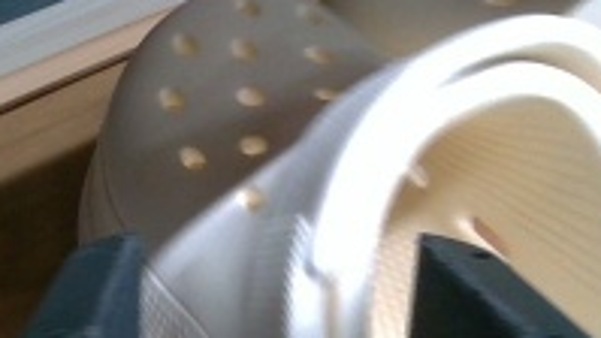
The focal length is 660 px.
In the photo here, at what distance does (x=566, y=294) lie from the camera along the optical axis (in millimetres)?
183

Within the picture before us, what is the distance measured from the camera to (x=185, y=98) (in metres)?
0.187

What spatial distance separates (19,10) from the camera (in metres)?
1.958

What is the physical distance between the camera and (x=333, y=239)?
0.094m

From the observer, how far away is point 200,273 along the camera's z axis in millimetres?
133

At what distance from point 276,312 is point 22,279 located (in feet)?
0.496

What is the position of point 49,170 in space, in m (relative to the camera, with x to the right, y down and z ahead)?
(-0.100, 0.000, 0.254)

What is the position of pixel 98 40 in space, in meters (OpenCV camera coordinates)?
(-0.098, -0.062, 0.316)

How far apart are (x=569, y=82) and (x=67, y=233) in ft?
0.547

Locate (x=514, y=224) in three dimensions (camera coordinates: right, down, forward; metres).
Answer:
(0.058, 0.016, 0.187)

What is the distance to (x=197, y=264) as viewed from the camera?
136 mm

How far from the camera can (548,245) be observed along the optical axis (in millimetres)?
183

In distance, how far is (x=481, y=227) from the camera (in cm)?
19.5

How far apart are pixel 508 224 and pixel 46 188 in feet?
0.546

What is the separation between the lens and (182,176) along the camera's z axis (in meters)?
0.172
